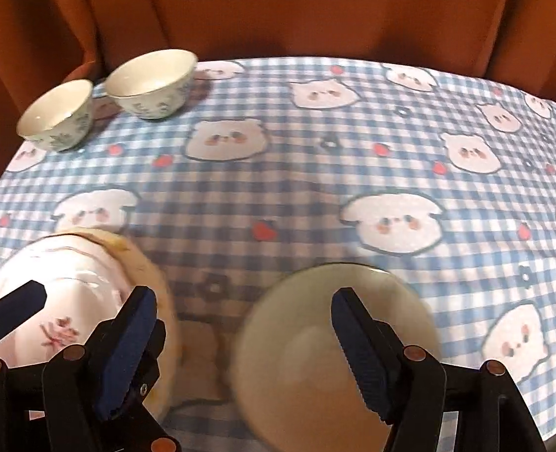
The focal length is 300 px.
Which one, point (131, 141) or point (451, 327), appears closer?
point (451, 327)

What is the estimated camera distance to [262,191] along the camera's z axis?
31.2cm

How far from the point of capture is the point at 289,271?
0.869 ft

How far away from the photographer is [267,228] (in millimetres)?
288

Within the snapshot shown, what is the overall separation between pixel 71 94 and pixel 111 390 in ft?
1.46

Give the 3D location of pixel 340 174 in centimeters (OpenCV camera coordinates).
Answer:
(6.9, -5.6, 32.6)

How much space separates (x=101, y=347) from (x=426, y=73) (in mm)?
584

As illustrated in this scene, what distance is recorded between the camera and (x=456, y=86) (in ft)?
1.45

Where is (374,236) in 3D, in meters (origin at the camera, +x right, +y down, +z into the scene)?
(0.094, 0.011, 0.284)

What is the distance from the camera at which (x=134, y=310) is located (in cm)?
9.6

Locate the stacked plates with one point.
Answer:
[73, 295]

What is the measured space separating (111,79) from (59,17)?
0.29 m

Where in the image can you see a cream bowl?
[309, 374]

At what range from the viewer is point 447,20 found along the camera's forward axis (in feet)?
1.22

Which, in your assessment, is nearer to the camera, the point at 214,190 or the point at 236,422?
the point at 236,422

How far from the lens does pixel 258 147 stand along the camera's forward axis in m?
0.35

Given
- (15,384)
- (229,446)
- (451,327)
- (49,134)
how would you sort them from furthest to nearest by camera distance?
1. (49,134)
2. (451,327)
3. (229,446)
4. (15,384)

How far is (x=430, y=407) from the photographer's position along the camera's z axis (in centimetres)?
5.2

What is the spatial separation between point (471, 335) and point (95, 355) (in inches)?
11.43
